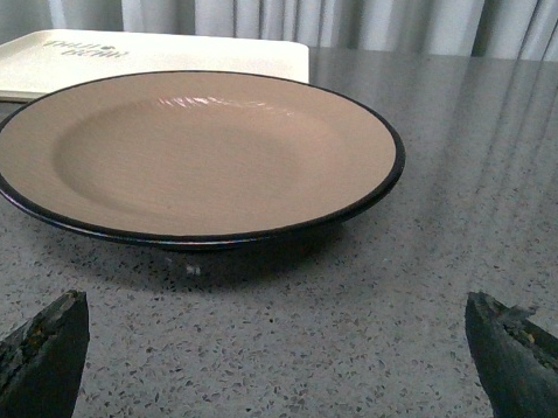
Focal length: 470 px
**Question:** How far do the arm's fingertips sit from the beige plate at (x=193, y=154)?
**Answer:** 20.7 centimetres away.

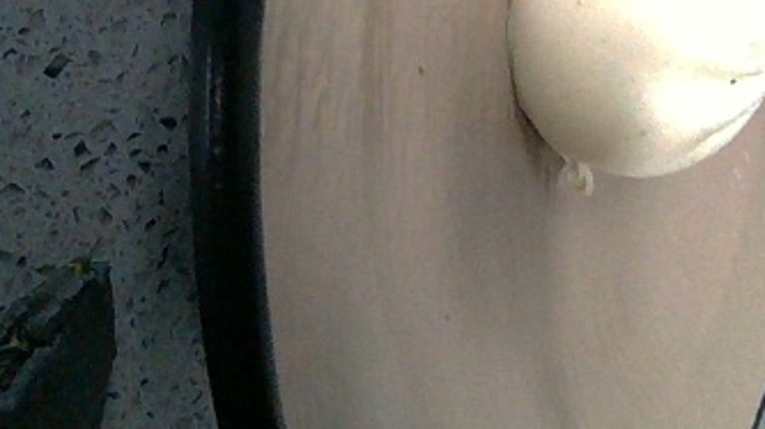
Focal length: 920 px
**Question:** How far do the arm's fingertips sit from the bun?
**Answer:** 5.5 centimetres away.

